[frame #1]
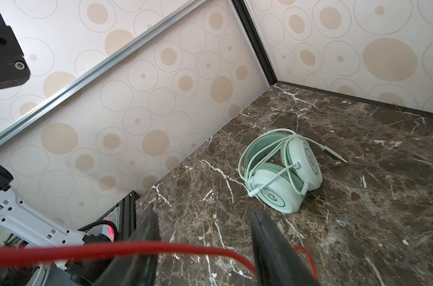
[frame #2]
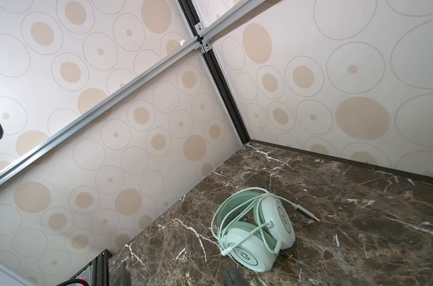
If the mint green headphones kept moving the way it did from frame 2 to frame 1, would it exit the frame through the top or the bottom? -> the top
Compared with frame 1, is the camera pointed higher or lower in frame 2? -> higher
